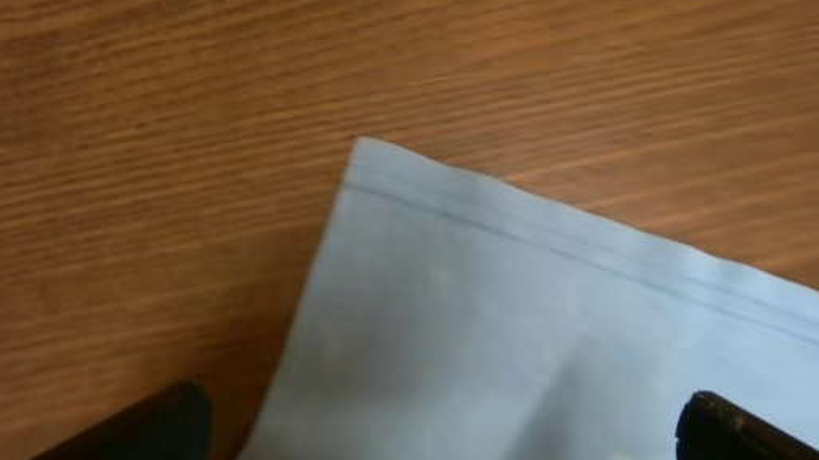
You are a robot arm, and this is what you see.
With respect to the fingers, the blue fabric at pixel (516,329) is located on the right.
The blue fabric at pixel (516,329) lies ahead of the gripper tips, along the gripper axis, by 5.2 cm.
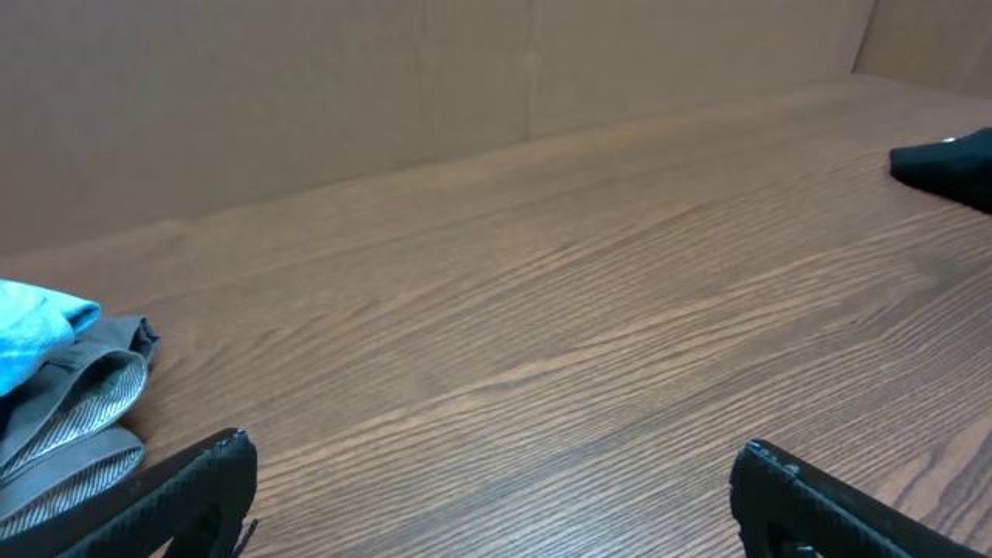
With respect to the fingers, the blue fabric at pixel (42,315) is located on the left.
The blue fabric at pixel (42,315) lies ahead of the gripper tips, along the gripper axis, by 13.9 cm.
